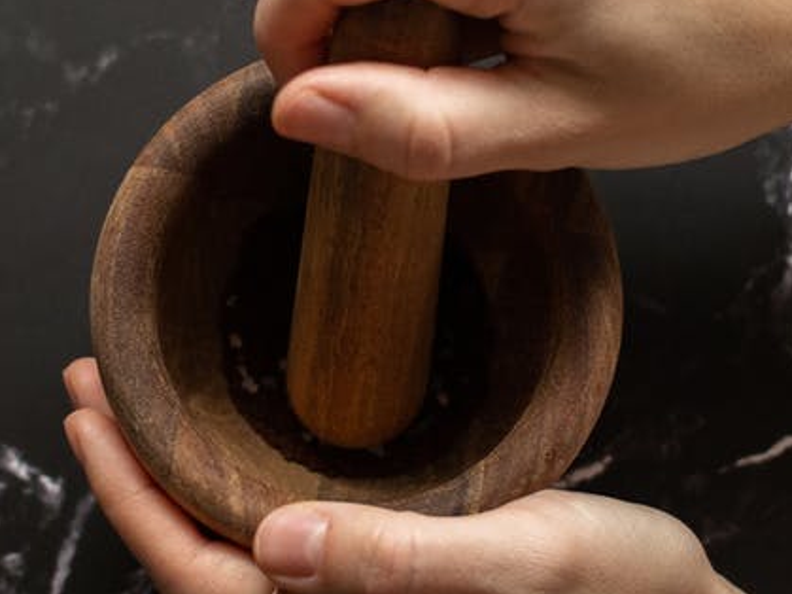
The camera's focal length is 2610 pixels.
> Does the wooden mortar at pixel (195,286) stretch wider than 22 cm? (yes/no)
no
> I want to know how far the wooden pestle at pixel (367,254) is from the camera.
57.6 cm
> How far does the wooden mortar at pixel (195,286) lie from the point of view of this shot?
62.6 cm
